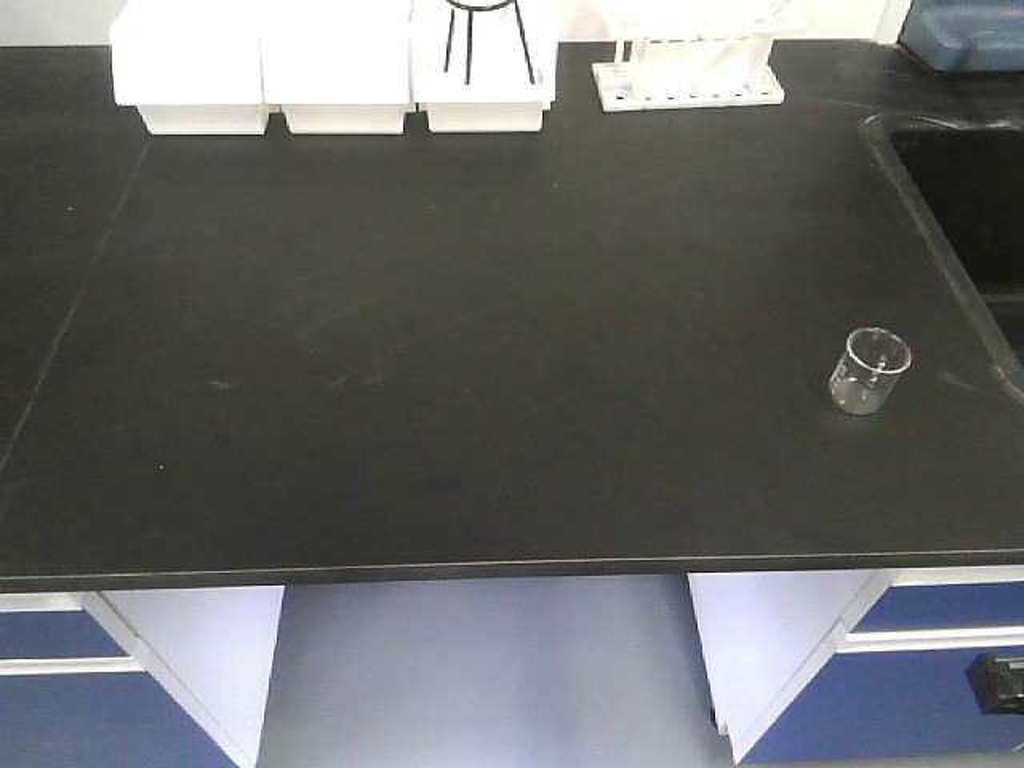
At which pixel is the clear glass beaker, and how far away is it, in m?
(861, 381), 0.660 m
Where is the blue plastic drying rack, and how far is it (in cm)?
(957, 36), 96.3 cm
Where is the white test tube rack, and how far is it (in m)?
(669, 53), 0.931 m
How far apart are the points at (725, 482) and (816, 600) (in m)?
0.304
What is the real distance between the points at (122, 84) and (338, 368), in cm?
44.7
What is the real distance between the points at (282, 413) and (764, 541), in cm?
39.2
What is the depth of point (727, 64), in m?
0.944
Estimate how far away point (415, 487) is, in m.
0.606
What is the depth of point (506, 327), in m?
0.713
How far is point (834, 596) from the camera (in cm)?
77.5
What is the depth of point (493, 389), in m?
0.667
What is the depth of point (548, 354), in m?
0.695
